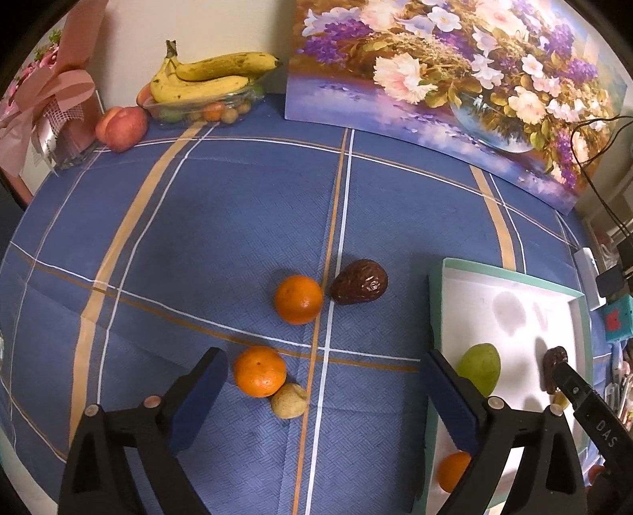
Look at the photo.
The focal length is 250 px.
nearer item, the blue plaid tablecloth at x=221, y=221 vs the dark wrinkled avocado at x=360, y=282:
the dark wrinkled avocado
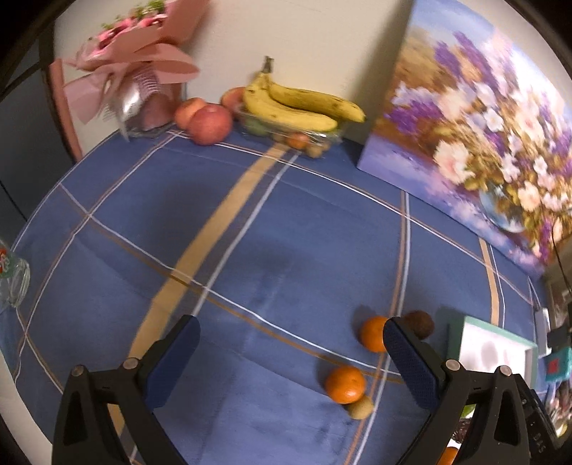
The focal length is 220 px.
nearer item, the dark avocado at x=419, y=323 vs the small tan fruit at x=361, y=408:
the small tan fruit
